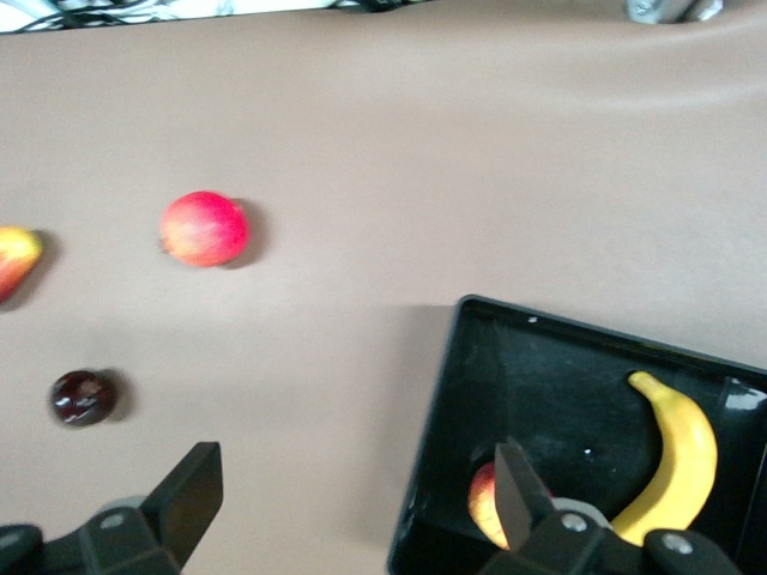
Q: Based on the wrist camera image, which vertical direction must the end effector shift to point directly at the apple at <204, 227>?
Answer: up
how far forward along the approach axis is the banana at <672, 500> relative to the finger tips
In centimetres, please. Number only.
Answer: 20.8
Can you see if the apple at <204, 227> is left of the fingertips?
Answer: Yes
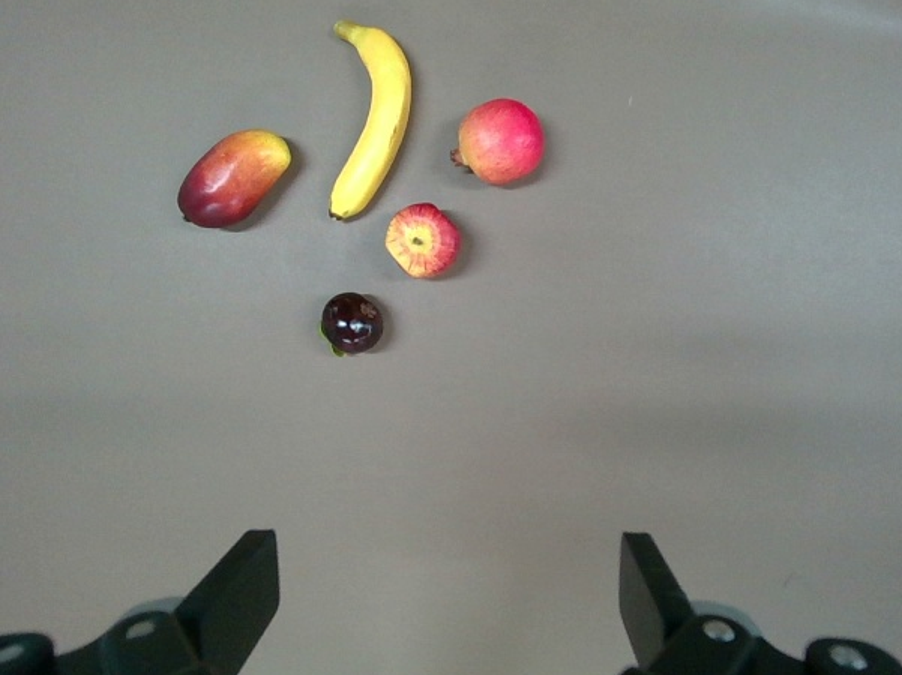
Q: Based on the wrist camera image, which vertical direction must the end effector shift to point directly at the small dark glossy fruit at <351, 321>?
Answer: up
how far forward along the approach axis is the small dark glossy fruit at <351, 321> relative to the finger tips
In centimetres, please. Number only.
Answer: 39.9
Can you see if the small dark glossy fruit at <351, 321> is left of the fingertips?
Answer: Yes
